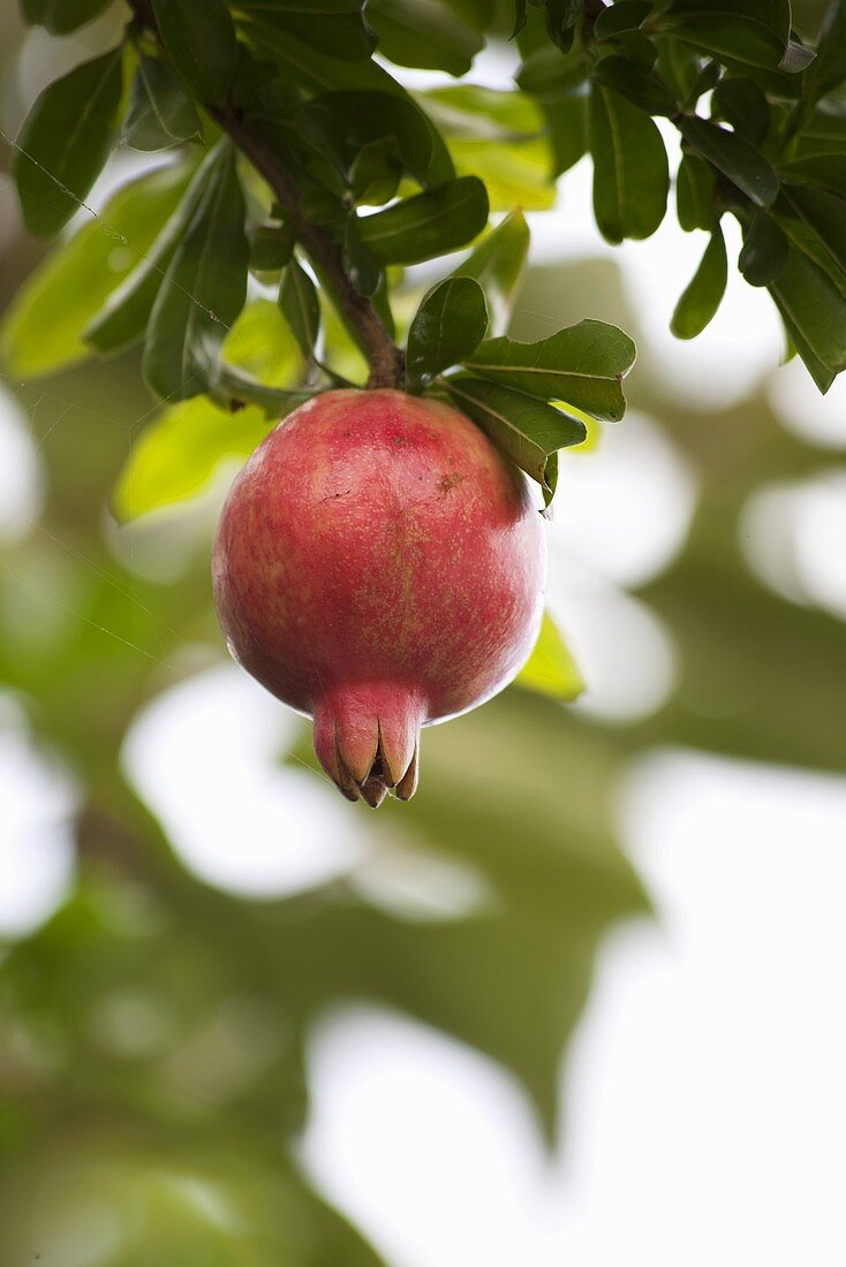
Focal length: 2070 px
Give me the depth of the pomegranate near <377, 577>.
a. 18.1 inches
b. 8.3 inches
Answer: a. 18.1 inches
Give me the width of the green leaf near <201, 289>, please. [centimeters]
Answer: 2.1 centimeters
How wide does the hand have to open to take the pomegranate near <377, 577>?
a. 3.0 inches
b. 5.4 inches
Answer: a. 3.0 inches
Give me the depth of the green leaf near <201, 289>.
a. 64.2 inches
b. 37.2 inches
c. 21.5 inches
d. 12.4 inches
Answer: c. 21.5 inches
